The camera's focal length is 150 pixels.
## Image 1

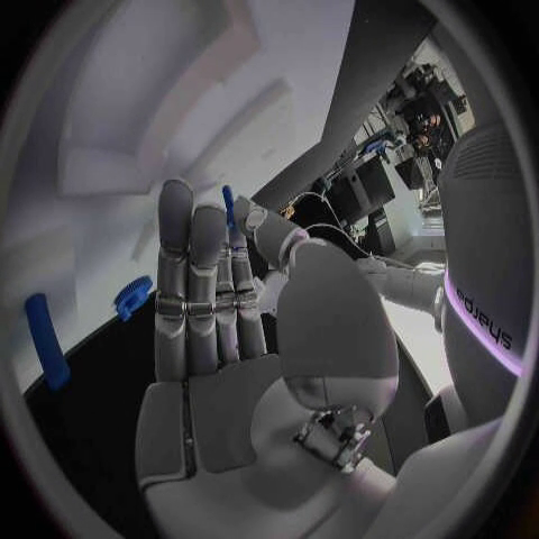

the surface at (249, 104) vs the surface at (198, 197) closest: The surface at (249, 104)
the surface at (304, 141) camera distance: 171 mm
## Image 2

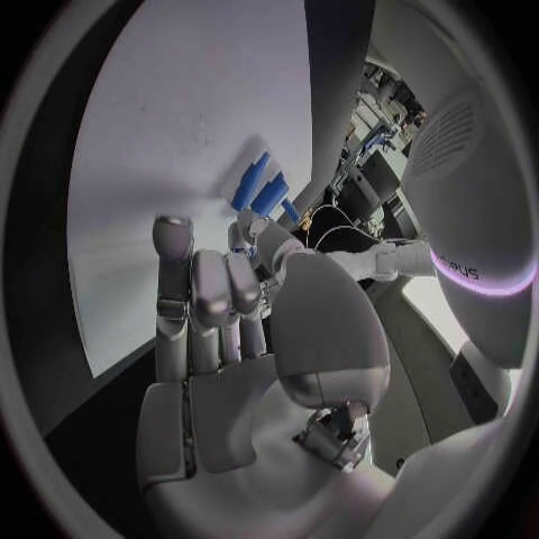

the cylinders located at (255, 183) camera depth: 118 mm
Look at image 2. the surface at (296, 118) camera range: 119 mm
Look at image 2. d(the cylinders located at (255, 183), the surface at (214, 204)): 44 mm
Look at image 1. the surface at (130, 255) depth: 112 mm
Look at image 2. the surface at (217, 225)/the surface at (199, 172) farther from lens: The surface at (217, 225)
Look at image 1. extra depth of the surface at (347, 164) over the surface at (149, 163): 851 mm
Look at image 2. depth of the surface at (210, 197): 121 mm
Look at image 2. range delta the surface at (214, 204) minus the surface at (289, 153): -30 mm
